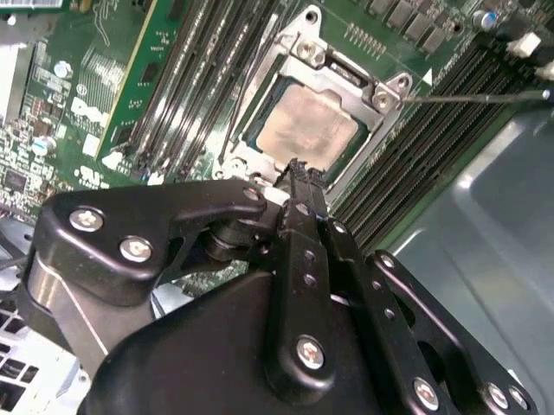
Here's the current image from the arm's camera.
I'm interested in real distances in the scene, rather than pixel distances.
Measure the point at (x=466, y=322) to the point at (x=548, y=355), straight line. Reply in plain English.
My estimate is 3.5 centimetres.

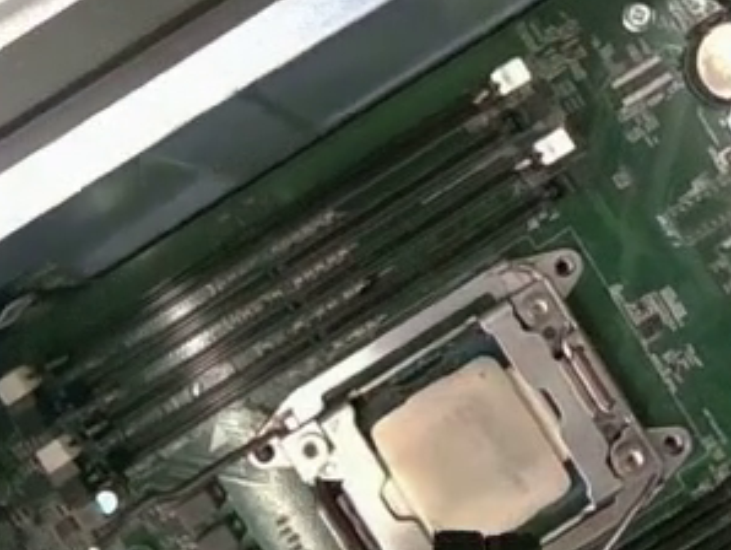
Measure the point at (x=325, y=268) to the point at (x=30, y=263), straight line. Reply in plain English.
My estimate is 7.3 centimetres.

